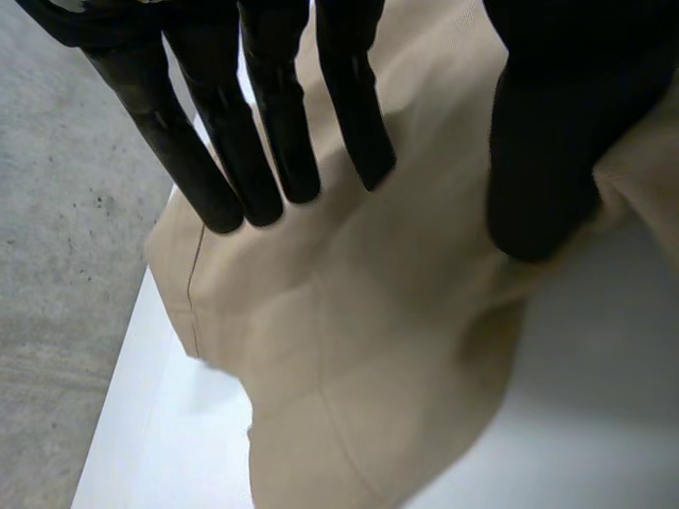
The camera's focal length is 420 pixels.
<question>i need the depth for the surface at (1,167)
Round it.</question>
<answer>Looks like 0.45 m.</answer>
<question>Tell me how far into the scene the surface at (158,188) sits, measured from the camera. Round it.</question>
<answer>0.58 m.</answer>
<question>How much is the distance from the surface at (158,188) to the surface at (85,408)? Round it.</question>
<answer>Estimated: 0.29 m.</answer>
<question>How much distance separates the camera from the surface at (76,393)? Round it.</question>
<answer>The surface at (76,393) sits about 0.44 m away.</answer>
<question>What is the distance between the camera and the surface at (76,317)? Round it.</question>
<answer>Close to 0.46 m.</answer>
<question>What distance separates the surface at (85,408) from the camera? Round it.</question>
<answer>That's 0.44 m.</answer>
